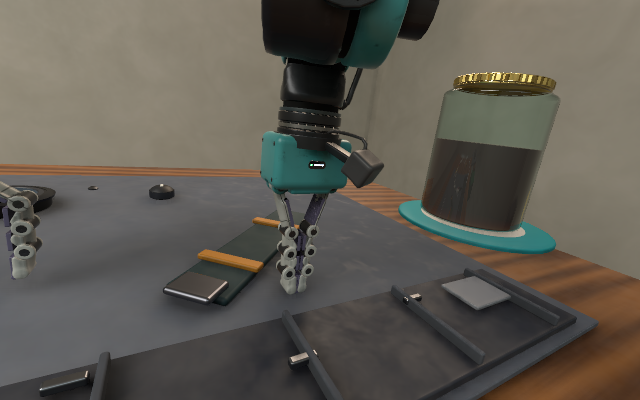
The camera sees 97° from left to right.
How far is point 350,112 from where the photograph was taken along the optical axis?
326.3cm

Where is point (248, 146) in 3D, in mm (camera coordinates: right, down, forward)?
(-706, -528, 2822)

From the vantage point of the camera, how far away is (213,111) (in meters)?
2.584

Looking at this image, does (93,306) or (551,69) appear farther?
(551,69)

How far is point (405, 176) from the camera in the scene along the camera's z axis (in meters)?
2.962

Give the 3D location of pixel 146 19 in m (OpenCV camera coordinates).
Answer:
(-1.325, -1.378, 2.183)

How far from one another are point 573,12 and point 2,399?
2.653 metres

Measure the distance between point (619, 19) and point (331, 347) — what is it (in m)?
2.376

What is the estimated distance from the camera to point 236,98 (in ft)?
8.678

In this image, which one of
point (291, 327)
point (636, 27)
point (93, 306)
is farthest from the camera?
point (636, 27)

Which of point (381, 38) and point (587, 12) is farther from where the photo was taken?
point (587, 12)

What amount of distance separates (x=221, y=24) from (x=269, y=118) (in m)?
0.863

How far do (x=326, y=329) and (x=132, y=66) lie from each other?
8.868 ft

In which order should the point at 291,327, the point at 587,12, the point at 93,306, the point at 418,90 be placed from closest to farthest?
the point at 291,327, the point at 93,306, the point at 587,12, the point at 418,90

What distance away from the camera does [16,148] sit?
204.3 cm

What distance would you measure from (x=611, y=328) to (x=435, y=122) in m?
2.527

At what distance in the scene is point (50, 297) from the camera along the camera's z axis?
280mm

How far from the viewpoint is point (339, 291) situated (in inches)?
13.64

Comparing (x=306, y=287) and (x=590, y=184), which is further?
(x=590, y=184)

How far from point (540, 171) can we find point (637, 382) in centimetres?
204.5

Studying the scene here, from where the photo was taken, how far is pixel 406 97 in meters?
2.919

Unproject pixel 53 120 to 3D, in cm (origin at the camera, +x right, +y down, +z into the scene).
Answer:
(-195.2, -58.2, 209.4)

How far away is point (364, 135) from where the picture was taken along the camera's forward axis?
11.304ft
